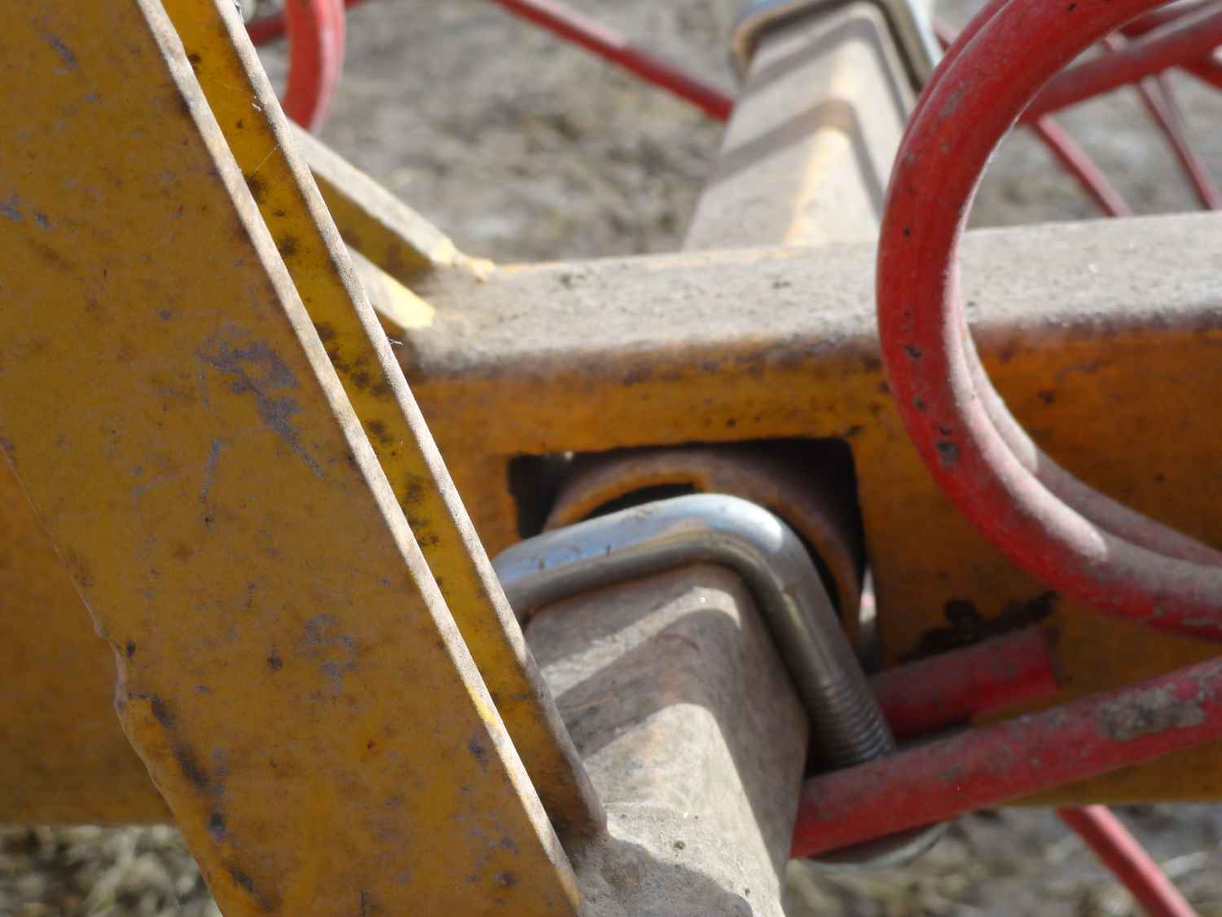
distance from camera to the u-bolt seen at (767, 586), in inches? Format: JSON
Answer:
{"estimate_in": 17.7}
What length does the u-bolt seen at (767, 586) have, in inches? Format: JSON
Answer:
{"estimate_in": 3.7}
